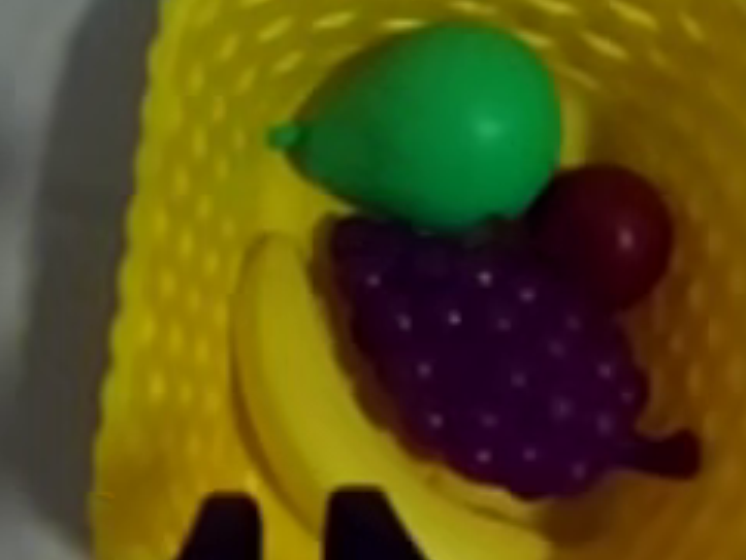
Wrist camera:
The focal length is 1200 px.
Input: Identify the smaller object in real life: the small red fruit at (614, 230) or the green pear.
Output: The small red fruit
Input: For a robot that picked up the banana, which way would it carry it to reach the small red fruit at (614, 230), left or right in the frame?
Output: Right
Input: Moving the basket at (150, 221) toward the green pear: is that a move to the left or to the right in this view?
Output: Right
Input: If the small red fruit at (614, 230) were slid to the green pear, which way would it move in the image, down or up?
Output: Up
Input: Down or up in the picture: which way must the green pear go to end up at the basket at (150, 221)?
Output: Down
